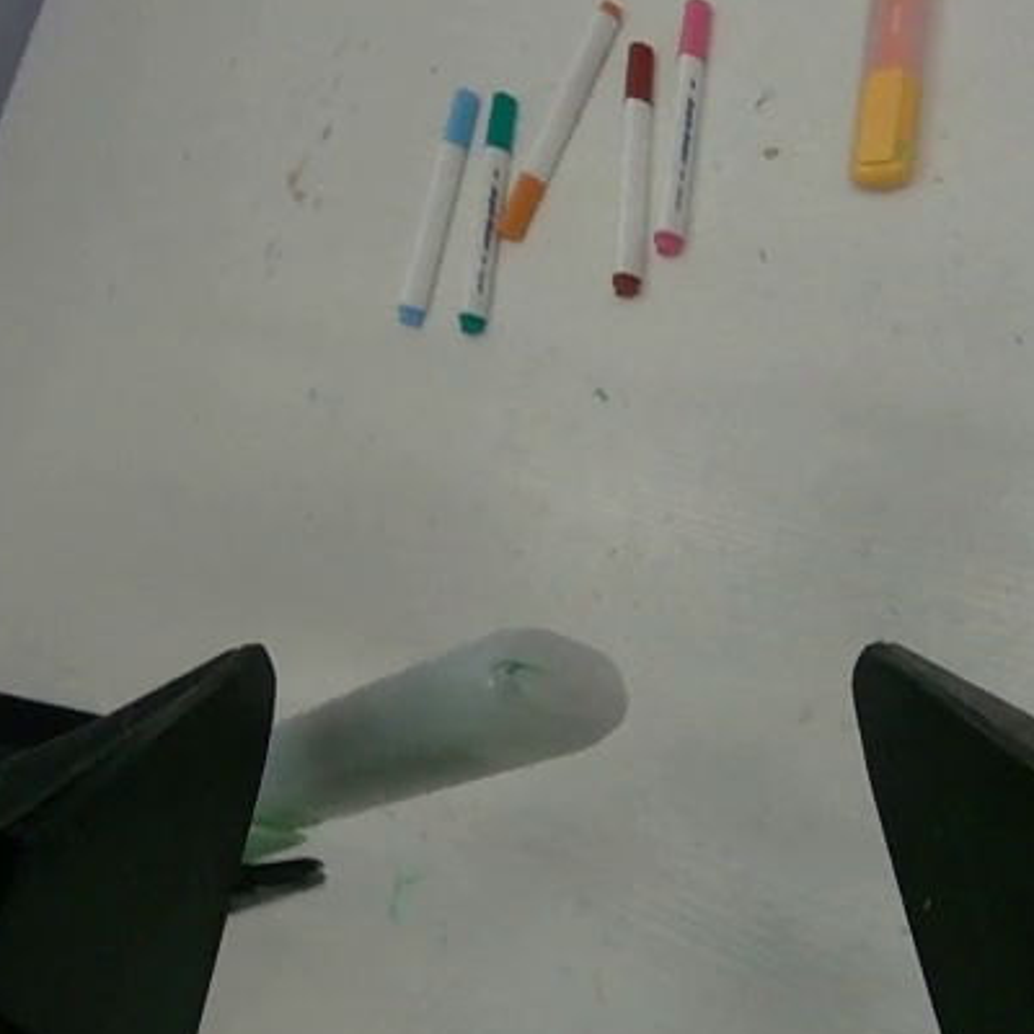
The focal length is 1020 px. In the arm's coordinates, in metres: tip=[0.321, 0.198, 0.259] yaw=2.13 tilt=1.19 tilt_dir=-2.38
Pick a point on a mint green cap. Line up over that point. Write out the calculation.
Mint green cap: pixel (502, 120)
Where the gripper would land: (872, 698)
Error right in the picture ≈ -0.153 m
Error up in the picture ≈ 0.277 m
Picture right, in the arm's axes = (cos(yaw), sin(yaw)) = (cos(2.13), sin(2.13)) = (-0.531, 0.848)
Picture up, in the arm's axes = (-sin(yaw), cos(yaw)) = (-0.848, -0.531)
Move = error right · picture right + error up · picture up = -0.153 · (-0.531, 0.848) + 0.277 · (-0.848, -0.531) = (-0.154, -0.277) m
New position = tip + move = (0.321, 0.198) + (-0.154, -0.277) = (0.167, -0.079) m
Distance to move = √((-0.154)² + (-0.277)²) = 0.317 m
Lined up to begin with (within 0.02 m)? 0.317 ≥ 0.02, so no
